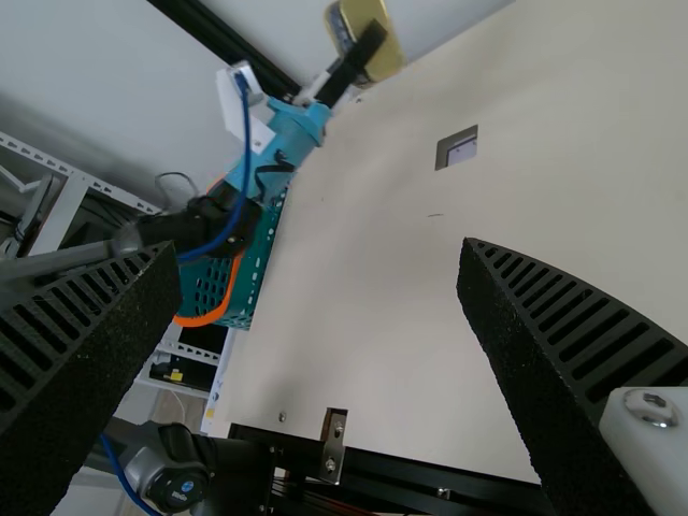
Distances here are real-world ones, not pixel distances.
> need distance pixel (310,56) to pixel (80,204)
roughly 835 millimeters
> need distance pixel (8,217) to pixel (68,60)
roughly 515 millimeters
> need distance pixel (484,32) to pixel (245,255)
roughly 521 millimeters
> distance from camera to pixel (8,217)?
roughly 1159 millimeters
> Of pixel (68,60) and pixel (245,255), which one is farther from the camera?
pixel (68,60)
